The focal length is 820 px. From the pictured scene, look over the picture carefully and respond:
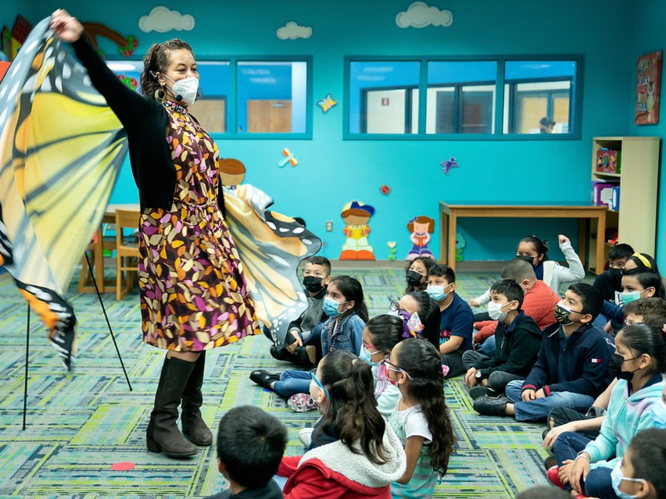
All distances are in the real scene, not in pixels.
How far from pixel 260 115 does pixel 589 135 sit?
342 cm

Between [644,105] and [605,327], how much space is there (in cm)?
411

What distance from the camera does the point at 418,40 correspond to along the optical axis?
8337mm

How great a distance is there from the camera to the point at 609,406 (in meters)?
2.95

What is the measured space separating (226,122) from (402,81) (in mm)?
1900

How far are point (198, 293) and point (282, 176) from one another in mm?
5470

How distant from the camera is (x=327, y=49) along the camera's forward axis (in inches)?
330

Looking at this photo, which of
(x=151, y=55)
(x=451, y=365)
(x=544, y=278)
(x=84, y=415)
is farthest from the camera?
(x=544, y=278)

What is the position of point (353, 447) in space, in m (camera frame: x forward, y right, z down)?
(2.40, 0.06, 0.58)

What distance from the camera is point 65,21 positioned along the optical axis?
254 cm

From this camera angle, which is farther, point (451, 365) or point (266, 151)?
point (266, 151)

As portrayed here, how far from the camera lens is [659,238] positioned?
7.52 metres

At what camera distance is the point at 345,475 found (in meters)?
2.34

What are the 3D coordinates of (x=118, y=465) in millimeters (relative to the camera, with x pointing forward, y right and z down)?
(3261, -859, 866)

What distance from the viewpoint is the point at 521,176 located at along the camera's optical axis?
8.49 metres

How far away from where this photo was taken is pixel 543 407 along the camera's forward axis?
3770mm

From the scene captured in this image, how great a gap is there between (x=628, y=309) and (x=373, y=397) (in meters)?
1.69

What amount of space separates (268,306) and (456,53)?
5.59 metres

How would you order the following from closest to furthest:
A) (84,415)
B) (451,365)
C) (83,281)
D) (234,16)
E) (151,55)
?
(151,55) → (84,415) → (451,365) → (83,281) → (234,16)

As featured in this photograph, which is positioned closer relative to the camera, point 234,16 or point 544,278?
point 544,278

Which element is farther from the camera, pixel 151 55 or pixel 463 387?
pixel 463 387

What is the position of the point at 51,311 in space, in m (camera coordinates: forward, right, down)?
(2.56, -0.89, 0.20)

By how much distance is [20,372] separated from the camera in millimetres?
4584
